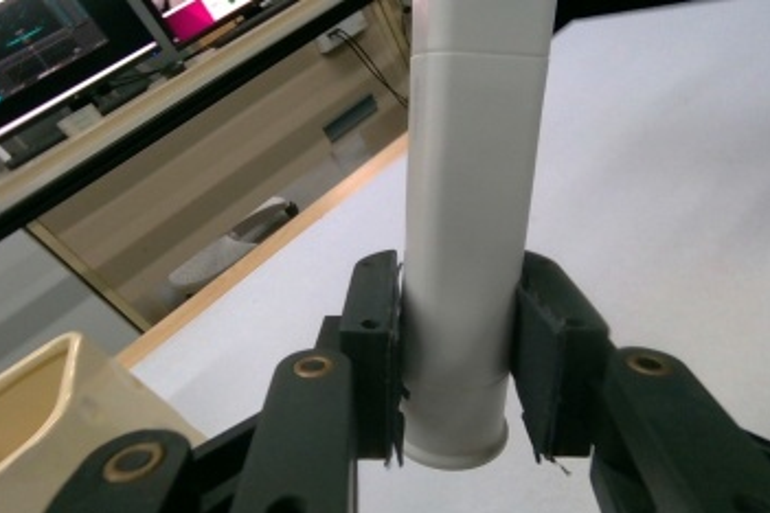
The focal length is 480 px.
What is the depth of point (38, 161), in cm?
115.0
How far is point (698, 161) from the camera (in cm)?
28.8
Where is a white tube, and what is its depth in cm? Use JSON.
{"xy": [481, 49], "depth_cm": 7.6}
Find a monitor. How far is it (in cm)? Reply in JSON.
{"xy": [27, 51], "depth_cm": 135.7}
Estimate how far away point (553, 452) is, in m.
0.079
